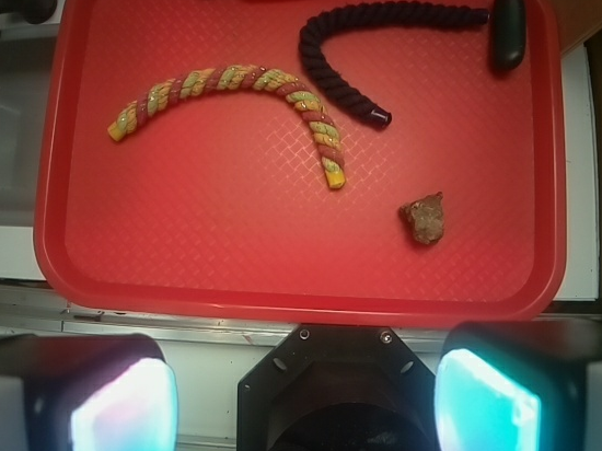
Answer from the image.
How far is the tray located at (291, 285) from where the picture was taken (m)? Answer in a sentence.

The camera is separated from the tray located at (291, 285) by 0.281 metres.

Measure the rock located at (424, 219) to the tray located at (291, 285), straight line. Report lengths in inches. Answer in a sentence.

The estimated distance from the tray located at (291, 285) to the rock located at (424, 219) is 4.3 inches.

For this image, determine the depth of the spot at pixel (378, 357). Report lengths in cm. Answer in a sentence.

The distance between the lens and the spot at pixel (378, 357) is 25.8 centimetres.

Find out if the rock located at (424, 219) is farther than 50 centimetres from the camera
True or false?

False.

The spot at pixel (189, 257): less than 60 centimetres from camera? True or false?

True.

